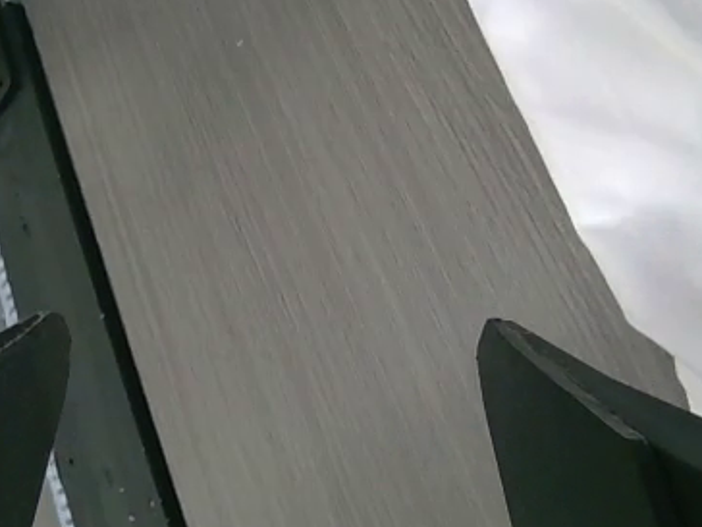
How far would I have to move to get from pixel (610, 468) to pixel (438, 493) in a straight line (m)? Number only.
0.242
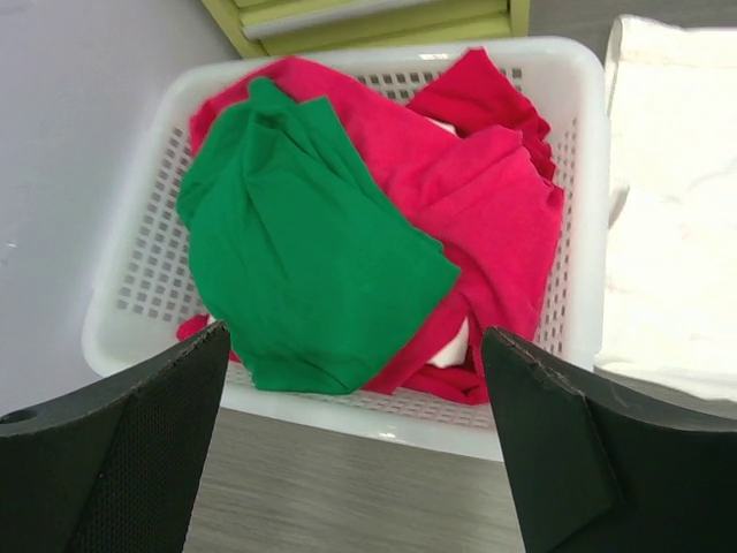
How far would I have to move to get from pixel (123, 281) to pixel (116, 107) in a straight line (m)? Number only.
0.139
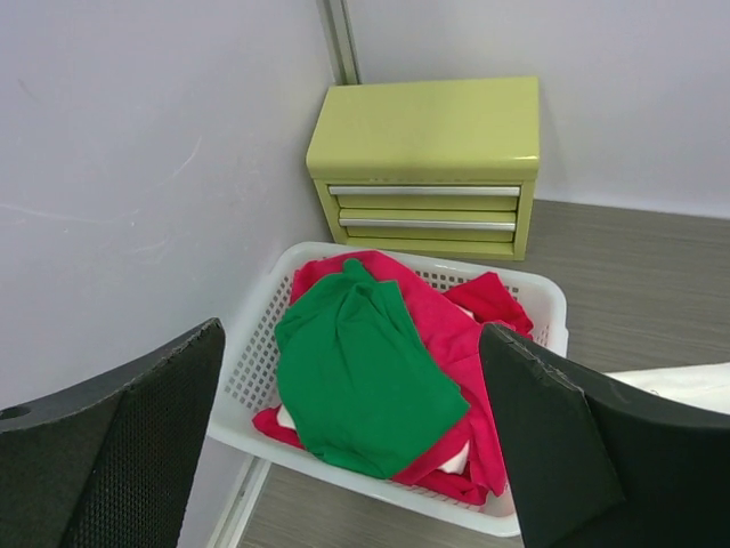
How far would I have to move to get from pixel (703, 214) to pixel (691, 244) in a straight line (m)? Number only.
0.062
